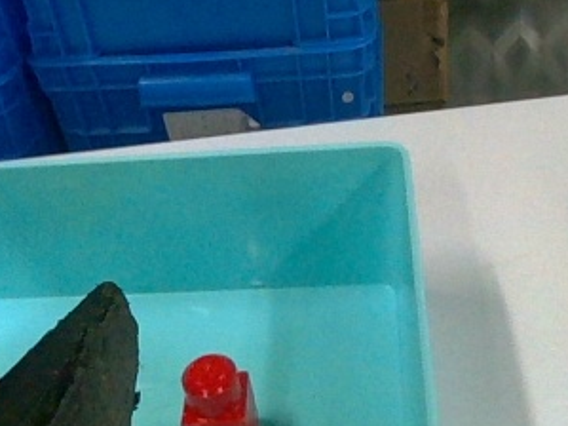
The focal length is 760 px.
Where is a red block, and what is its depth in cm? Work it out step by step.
Location: (217, 413)
Opposite edges: (182, 416), (256, 408)
Apparent size = √((256 - 182)² + (416 - 408)²) = 74 px
Real size ≈ 3.6 cm
Distance = focal length · real size / apparent size = 760 · 3.6 / 74 = 37.0 cm
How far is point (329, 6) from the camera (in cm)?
65.2
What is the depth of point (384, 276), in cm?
47.6
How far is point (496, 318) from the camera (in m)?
0.461
